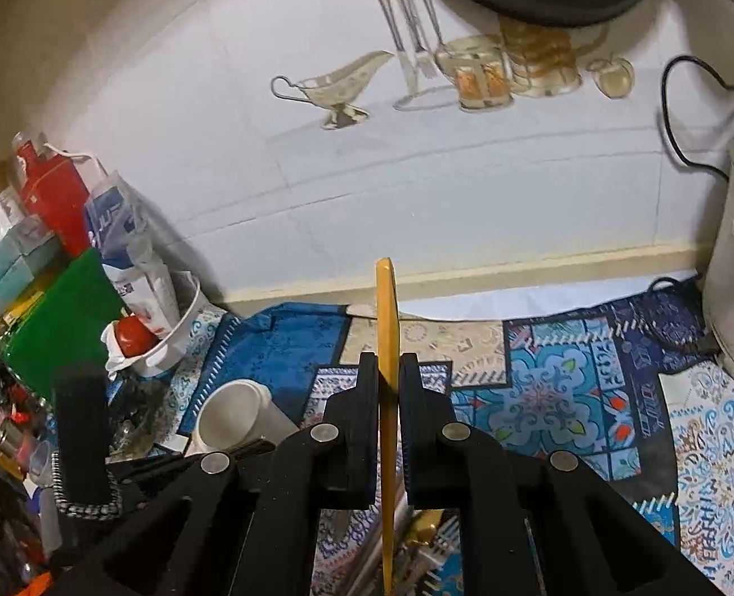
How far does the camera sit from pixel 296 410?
1.346 feet

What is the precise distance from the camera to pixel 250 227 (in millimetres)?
463

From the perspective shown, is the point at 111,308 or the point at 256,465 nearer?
the point at 256,465

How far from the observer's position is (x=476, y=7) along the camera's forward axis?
216 mm

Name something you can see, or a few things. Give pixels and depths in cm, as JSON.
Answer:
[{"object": "wall tile", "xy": [448, 70], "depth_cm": 26.9}, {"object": "patterned counter cloth", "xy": [550, 390], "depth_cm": 31.2}]

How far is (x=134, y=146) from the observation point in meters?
0.398

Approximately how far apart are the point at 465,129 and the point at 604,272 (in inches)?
9.70

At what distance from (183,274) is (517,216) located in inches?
19.52

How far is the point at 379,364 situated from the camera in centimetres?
11.1

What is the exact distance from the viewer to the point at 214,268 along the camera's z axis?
0.543 m

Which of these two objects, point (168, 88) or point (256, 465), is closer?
point (256, 465)

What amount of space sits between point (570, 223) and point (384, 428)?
353 millimetres

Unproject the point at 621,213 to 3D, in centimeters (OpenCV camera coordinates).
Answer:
(29.6, -9.5, 31.7)

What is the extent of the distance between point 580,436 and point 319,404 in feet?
0.964

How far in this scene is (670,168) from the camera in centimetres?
25.8

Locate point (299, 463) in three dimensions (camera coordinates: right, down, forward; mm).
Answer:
(-15, 37, 70)

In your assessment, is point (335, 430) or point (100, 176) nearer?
point (335, 430)

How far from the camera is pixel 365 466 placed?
7.3 centimetres
